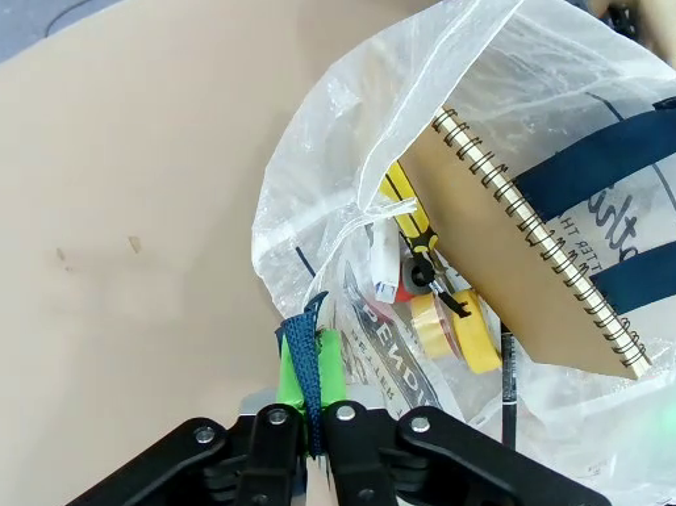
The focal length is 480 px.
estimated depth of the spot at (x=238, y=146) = 35 centimeters
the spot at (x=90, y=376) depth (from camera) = 31 centimeters
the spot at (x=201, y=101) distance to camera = 34 centimeters
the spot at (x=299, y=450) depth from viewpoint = 10 centimeters
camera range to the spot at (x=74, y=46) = 31 centimeters
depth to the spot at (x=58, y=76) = 31 centimeters
